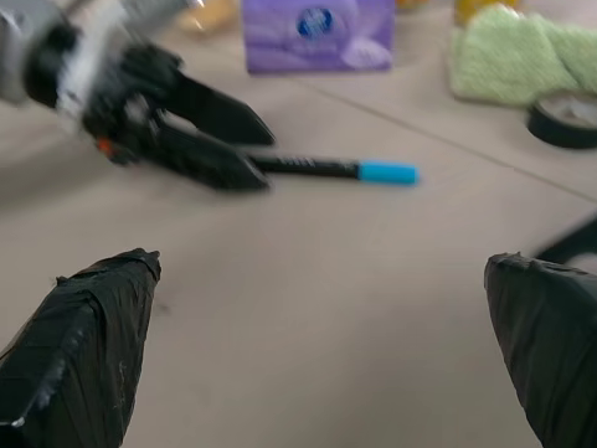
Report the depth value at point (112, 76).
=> About 24.2 cm
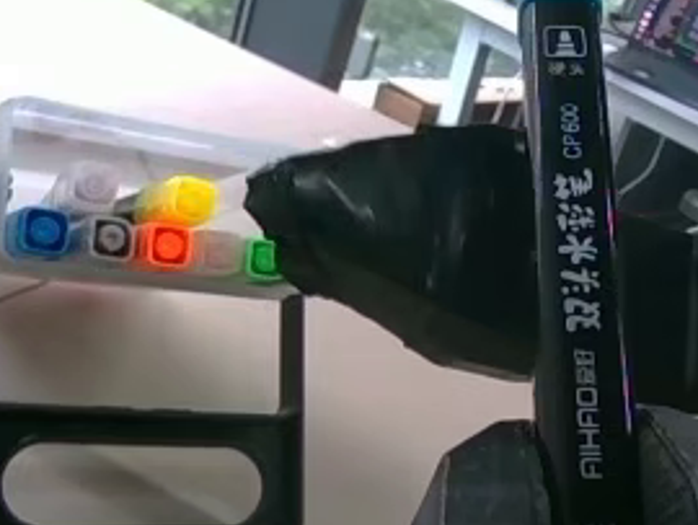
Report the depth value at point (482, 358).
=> About 12.4 cm
